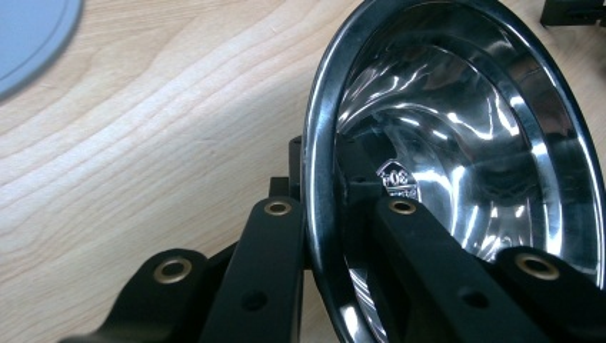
Along the camera's viewing axis, the point at <146, 157> is 0.149 m out.
Along the camera's viewing axis, the point at <262, 63> is 0.184 m out.
Along the camera's viewing axis, the point at <399, 265> is 0.064 m out.
Along the camera's viewing axis, the point at <402, 80> is 0.151 m out.
Along the camera's viewing axis, the point at <207, 187> is 0.153 m out.
